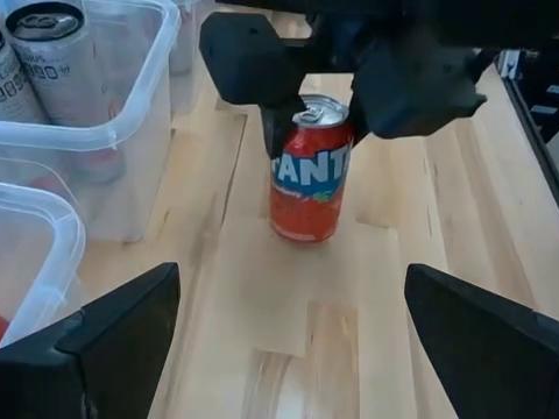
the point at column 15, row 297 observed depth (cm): 30.1
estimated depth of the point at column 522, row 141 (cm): 49.7
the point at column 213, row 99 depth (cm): 48.2
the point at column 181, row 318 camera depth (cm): 30.8
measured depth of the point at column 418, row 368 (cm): 30.7
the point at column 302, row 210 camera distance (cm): 31.8
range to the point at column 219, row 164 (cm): 41.6
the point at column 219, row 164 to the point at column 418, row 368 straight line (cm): 27.4
